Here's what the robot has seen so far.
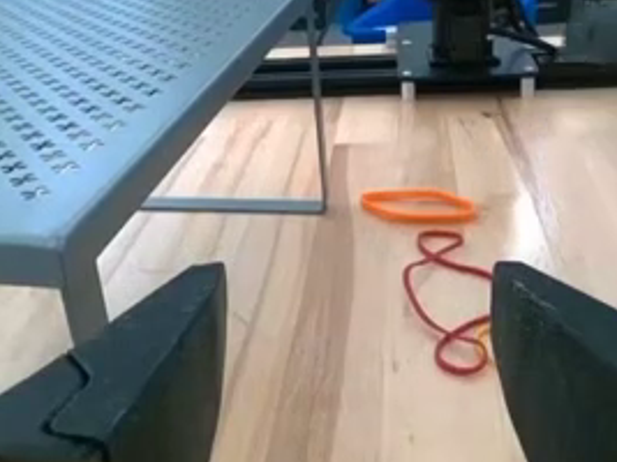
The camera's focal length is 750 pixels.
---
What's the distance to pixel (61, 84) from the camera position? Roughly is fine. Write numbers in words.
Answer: twenty-seven centimetres
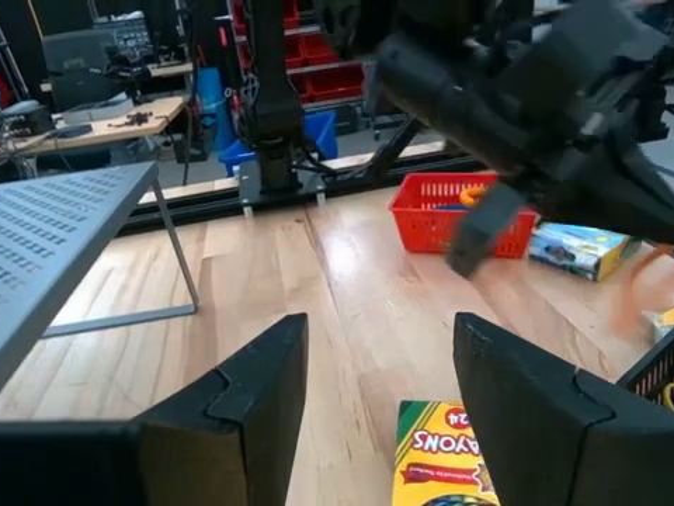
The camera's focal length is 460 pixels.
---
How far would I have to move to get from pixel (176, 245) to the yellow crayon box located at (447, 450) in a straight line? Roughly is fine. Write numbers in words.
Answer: thirty centimetres
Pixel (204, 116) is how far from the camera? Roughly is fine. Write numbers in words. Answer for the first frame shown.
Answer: twenty-five centimetres
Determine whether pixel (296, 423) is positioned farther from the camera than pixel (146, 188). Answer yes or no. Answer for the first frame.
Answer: yes
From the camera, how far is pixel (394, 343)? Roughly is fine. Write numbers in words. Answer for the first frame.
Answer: thirty-eight centimetres
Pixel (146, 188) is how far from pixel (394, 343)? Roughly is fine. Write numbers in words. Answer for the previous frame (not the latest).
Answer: twenty centimetres
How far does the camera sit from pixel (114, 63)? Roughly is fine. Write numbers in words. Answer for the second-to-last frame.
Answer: twenty-nine centimetres
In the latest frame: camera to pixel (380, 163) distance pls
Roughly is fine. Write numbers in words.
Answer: sixty-nine centimetres
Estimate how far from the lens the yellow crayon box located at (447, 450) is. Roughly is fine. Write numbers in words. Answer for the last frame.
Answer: twenty-six centimetres
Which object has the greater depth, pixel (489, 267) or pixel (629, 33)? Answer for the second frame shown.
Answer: pixel (489, 267)
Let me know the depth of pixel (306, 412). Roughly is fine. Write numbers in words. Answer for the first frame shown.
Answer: thirty-four centimetres
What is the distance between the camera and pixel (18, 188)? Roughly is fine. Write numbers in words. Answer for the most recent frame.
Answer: thirty-eight centimetres
